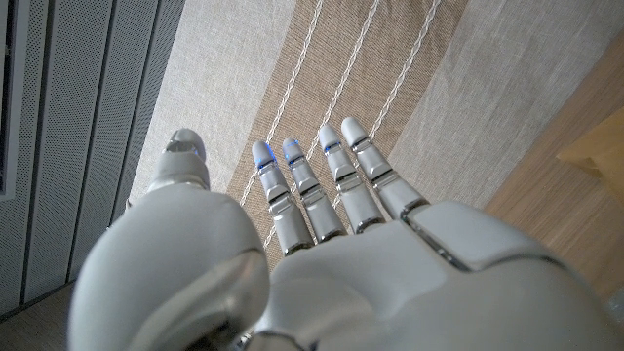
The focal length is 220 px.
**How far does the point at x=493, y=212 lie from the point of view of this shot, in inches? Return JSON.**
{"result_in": 16.6}

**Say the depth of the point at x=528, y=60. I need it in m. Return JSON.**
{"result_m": 0.398}

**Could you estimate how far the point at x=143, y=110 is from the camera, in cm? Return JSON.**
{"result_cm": 132.7}

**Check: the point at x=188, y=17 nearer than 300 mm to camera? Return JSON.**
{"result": false}

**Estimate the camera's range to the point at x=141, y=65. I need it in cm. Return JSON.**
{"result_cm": 119.3}

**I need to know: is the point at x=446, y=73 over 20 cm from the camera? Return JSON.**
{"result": true}

